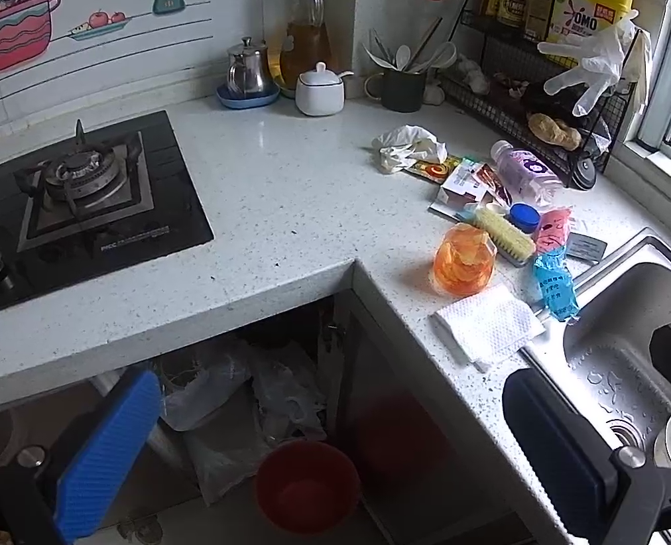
The spot at pixel (341, 537) is how far from the camera in centimeters?

about 84.5 cm

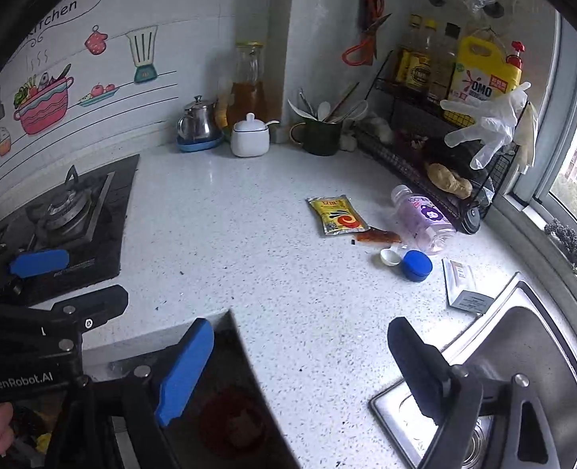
The spot at pixel (334, 305) is how far from the camera in centimeters?

about 24.8 cm

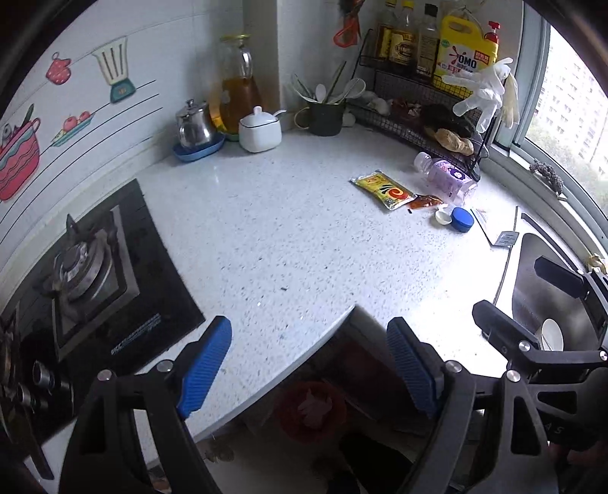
The spot at pixel (445, 233) is how far from the camera in centimeters?

about 30.5 cm

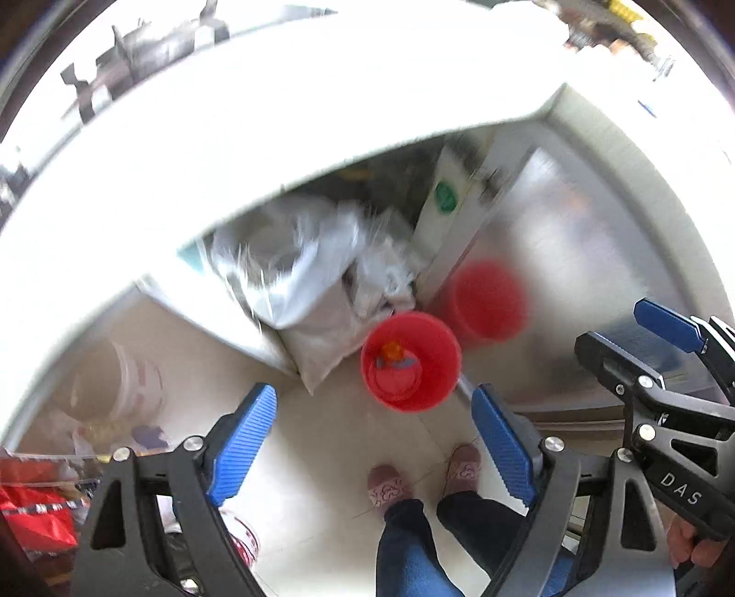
The spot at pixel (399, 198) is how far from the camera in centimeters?

about 50.0 cm

